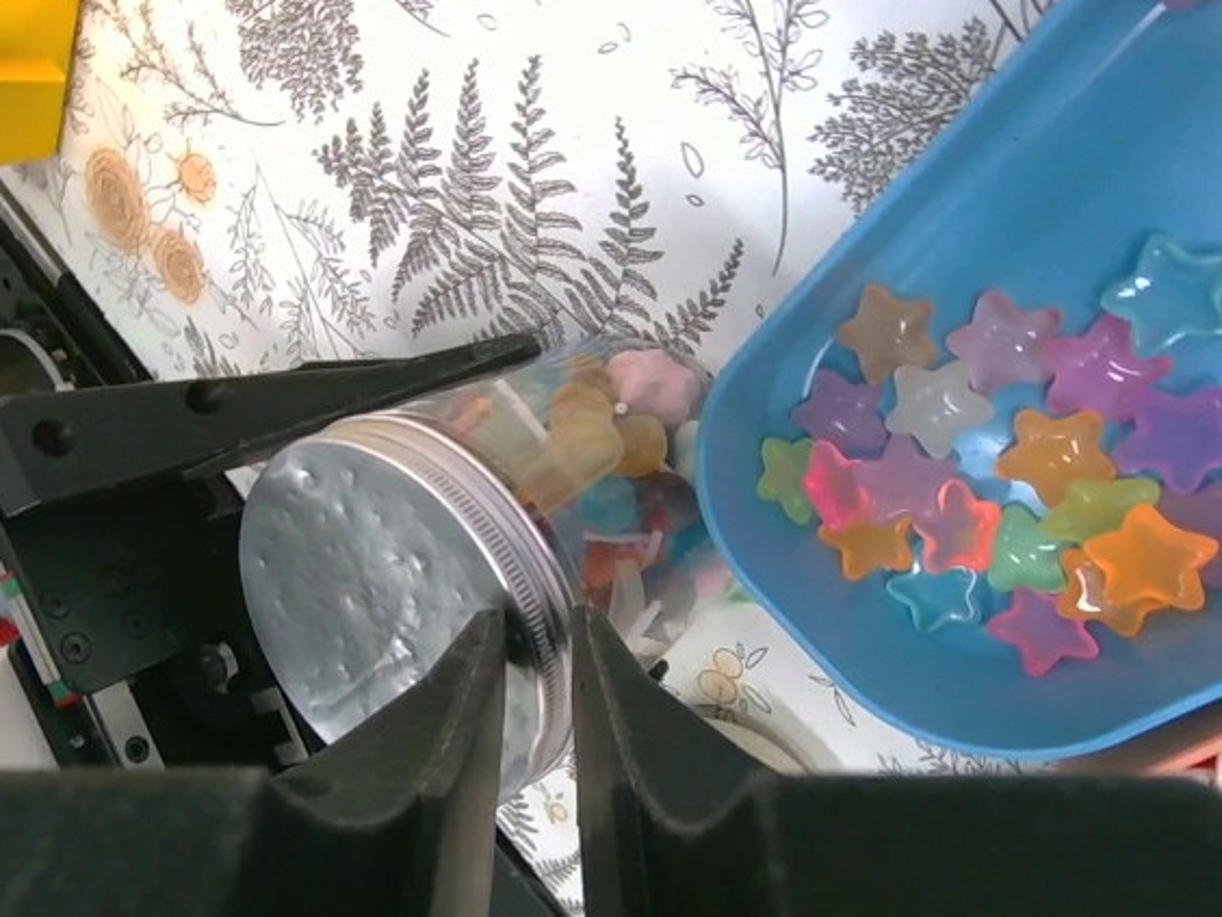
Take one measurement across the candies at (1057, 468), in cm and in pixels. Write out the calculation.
Real size ≈ 1.8 cm
Edge pixels: (1057, 419), (1057, 504)
Apparent size = 504 − 419 = 85 px
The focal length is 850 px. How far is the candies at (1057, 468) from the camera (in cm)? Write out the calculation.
Depth = focal length × real size / apparent size = 850 × 1.8 / 85 = 18.0 cm
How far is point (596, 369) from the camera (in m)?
0.203
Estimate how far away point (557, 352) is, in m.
0.216
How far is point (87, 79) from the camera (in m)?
0.318
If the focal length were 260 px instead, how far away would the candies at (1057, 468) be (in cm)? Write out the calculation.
Depth = focal length × real size / apparent size = 260 × 1.8 / 85 = 5.5 cm
